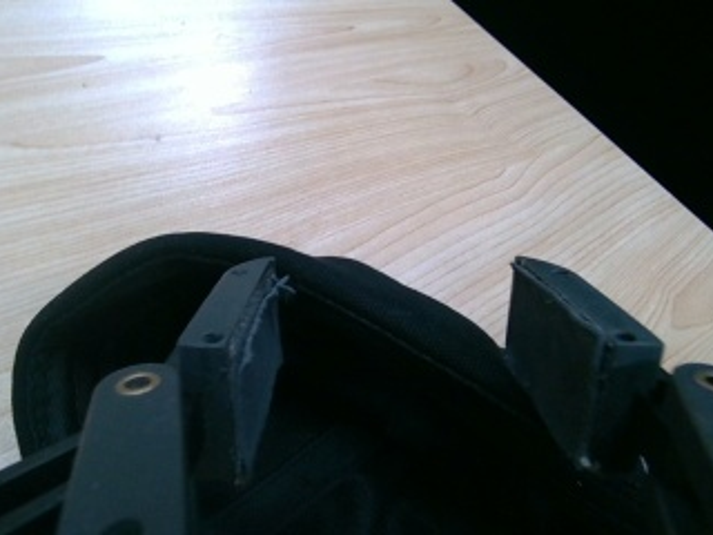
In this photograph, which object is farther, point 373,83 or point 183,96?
point 373,83

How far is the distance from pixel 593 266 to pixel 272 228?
0.181 m

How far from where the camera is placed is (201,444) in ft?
0.234

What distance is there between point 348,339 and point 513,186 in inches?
8.90

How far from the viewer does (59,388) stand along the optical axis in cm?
12.0

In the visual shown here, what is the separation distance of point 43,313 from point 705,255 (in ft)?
1.204

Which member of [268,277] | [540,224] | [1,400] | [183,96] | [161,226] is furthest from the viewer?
[540,224]

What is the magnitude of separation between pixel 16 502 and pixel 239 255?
0.204 ft

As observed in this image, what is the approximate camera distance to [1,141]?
19.5 centimetres

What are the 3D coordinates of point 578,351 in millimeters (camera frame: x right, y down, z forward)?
(36, 13, 78)

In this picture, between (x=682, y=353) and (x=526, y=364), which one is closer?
(x=526, y=364)

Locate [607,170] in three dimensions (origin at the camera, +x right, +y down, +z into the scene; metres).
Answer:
(0.176, -0.068, 0.343)

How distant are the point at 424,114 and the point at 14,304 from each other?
24.4cm

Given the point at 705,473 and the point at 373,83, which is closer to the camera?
the point at 705,473

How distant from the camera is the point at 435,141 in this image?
0.296m

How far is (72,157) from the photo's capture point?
20.2 centimetres

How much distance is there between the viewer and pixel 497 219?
0.271 metres

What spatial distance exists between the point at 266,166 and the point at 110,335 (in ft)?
0.421

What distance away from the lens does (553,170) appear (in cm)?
32.0

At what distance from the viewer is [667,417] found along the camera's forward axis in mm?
67

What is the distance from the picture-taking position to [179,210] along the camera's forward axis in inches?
8.04

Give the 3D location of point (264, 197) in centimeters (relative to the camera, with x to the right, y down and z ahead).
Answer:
(-4.3, -3.3, 22.4)

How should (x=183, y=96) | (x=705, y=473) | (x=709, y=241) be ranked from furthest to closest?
(x=709, y=241) > (x=183, y=96) > (x=705, y=473)
